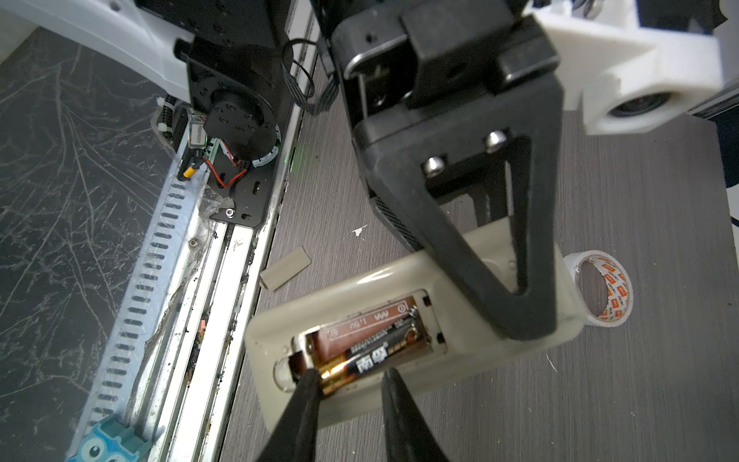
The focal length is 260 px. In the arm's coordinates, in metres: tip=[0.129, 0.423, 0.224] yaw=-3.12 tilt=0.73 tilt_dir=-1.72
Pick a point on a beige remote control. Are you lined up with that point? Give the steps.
Beige remote control: pixel (360, 288)
Spot straight below the gripper: (348, 379)
Offset right in the image: about 0.005 m
Offset up in the image: about 0.032 m
Image right, in the arm's axes = (cos(yaw), sin(yaw)) = (cos(-3.12), sin(-3.12)) = (-1.000, -0.022)
Image up, in the arm's axes = (-sin(yaw), cos(yaw)) = (0.022, -1.000)
Move = offset right * image right + offset up * image up = 0.005 * (-1.000, -0.022) + 0.032 * (0.022, -1.000) = (-0.004, -0.032) m
New position = tip + move = (0.129, 0.423) + (-0.004, -0.032) = (0.125, 0.391) m
Length of the move = sqrt((-0.004)^2 + (-0.032)^2) = 0.032 m
Lined up (within 0.02 m)? 0.032 >= 0.02, so no
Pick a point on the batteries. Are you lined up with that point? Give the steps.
Batteries: pixel (377, 351)
Spot straight below the gripper: (348, 379)
Offset right in the image: about 0.011 m
Offset up in the image: about 0.010 m
Image right, in the arm's axes = (cos(yaw), sin(yaw)) = (cos(-3.12), sin(-3.12)) = (-1.000, -0.022)
Image up, in the arm's axes = (-sin(yaw), cos(yaw)) = (0.022, -1.000)
Move = offset right * image right + offset up * image up = 0.011 * (-1.000, -0.022) + 0.010 * (0.022, -1.000) = (-0.011, -0.010) m
New position = tip + move = (0.129, 0.423) + (-0.011, -0.010) = (0.118, 0.413) m
Length of the move = sqrt((-0.011)^2 + (-0.010)^2) = 0.015 m
Lined up (within 0.02 m)? 0.015 < 0.02, so yes
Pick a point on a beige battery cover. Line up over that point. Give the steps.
Beige battery cover: pixel (284, 273)
Spot straight below the gripper: (348, 379)
Offset right in the image: about -0.046 m
Offset up in the image: about 0.060 m
Image right, in the arm's axes = (cos(yaw), sin(yaw)) = (cos(-3.12), sin(-3.12)) = (-1.000, -0.022)
Image up, in the arm's axes = (-sin(yaw), cos(yaw)) = (0.022, -1.000)
Move = offset right * image right + offset up * image up = -0.046 * (-1.000, -0.022) + 0.060 * (0.022, -1.000) = (0.047, -0.059) m
New position = tip + move = (0.129, 0.423) + (0.047, -0.059) = (0.176, 0.364) m
Length of the move = sqrt(0.047^2 + (-0.059)^2) = 0.075 m
Lined up before the move (within 0.02 m)? 0.075 >= 0.02, so no
